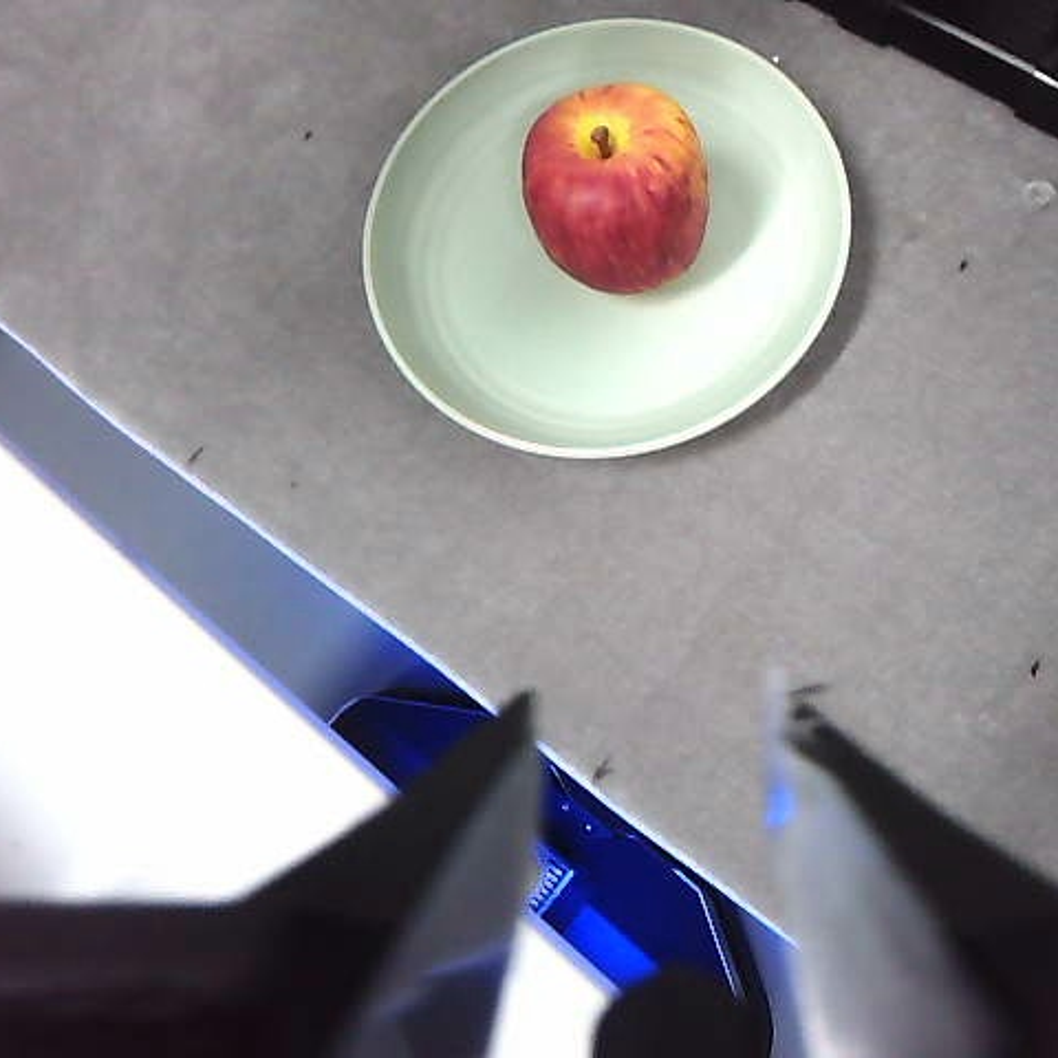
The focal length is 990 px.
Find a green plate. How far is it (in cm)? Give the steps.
Position in the image: (547, 364)
Opposite edges: (364, 239), (847, 239)
Span in pixels = 847 - 364 = 483 px
True span: about 19.9 cm
Depth = focal length * true span / span in pixels = 990 * 19.9 / 483 = 40.8 cm
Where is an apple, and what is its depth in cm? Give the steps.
Position in the image: (611, 159)
Opposite edges: (523, 188), (706, 188)
Span in pixels = 706 - 523 = 183 px
True span: about 6.8 cm
Depth = focal length * true span / span in pixels = 990 * 6.8 / 183 = 36.8 cm
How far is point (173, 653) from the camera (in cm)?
40.0
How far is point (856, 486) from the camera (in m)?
0.390
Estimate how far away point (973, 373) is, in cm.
39.8
